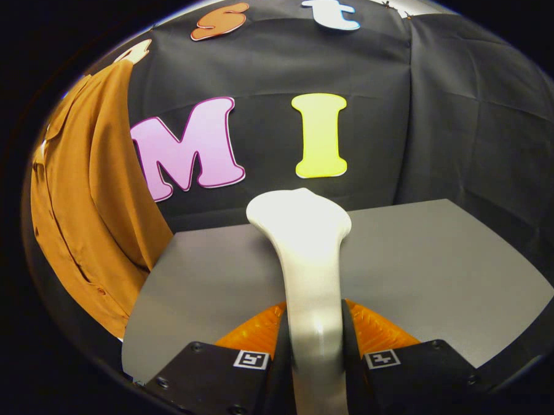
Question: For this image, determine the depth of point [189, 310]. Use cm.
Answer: 17.7

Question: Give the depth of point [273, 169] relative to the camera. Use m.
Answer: 0.658

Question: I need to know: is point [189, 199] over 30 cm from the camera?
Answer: yes

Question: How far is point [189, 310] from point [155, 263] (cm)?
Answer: 12.6

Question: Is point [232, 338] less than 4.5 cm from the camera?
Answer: no

